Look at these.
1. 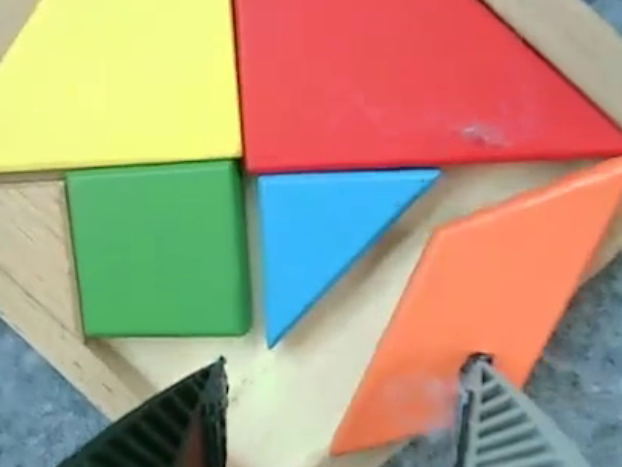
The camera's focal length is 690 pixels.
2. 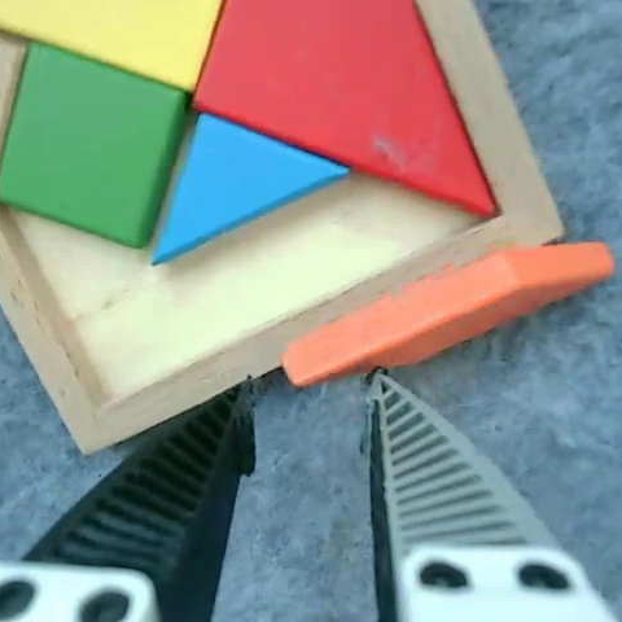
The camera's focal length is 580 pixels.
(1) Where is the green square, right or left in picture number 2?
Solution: left
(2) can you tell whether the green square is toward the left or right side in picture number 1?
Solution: left
